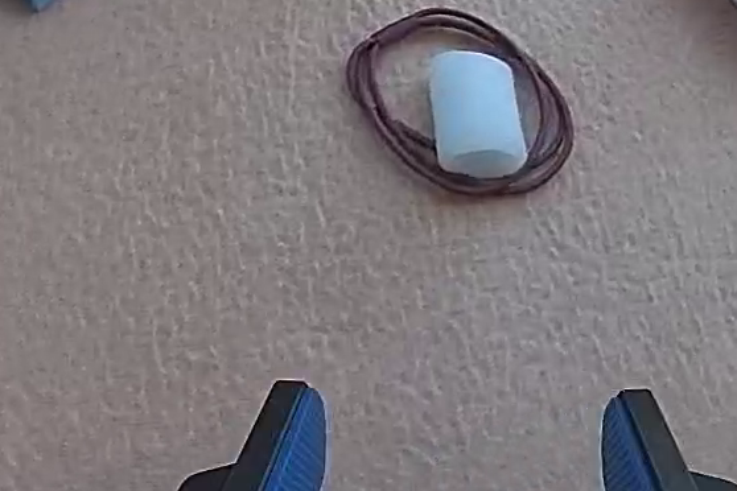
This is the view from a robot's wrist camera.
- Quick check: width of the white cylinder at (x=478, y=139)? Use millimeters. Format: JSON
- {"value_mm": 20}
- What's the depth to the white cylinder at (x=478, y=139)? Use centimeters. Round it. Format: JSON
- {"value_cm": 18}
